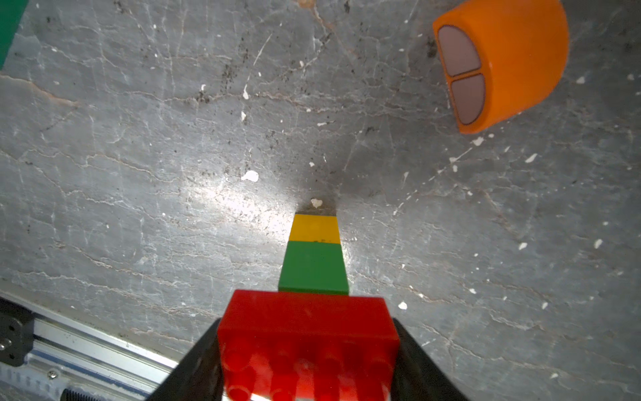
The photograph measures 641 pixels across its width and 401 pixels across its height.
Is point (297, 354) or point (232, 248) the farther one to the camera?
point (232, 248)

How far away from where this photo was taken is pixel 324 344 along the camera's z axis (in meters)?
0.078

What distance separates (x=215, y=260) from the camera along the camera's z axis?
18.9cm

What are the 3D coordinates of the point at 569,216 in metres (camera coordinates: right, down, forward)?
(0.185, 0.010, 0.159)

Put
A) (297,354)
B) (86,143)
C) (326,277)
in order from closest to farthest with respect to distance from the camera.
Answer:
1. (297,354)
2. (326,277)
3. (86,143)

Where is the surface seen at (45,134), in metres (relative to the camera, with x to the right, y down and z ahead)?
(-0.193, -0.046, 0.164)

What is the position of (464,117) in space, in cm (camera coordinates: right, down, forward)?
(9.3, -4.7, 13.4)

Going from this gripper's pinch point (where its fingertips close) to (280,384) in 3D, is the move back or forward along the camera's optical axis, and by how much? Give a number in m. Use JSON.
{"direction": "back", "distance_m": 0.018}

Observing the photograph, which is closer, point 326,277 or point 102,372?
point 326,277

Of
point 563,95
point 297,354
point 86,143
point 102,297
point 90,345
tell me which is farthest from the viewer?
point 90,345

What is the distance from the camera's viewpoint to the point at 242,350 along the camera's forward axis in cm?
7.7

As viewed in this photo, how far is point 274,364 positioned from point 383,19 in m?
0.168

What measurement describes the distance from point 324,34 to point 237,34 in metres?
0.053

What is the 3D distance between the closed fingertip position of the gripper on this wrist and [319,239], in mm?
51

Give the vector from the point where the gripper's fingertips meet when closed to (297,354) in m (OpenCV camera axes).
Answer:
(-0.004, -0.001, -0.017)

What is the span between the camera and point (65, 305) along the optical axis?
0.216 metres

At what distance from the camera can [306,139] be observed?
0.154m

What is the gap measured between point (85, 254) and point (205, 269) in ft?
0.348

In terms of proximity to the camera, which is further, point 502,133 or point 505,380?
point 505,380

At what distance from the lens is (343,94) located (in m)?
0.143

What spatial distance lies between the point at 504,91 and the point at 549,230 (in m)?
0.120

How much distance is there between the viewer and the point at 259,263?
0.187 metres

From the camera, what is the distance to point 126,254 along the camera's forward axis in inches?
7.59

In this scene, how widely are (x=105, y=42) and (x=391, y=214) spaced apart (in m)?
0.218

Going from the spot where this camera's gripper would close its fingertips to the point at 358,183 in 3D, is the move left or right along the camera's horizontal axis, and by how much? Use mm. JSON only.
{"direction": "right", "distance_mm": 35}

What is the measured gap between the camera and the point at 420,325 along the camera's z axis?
0.645ft
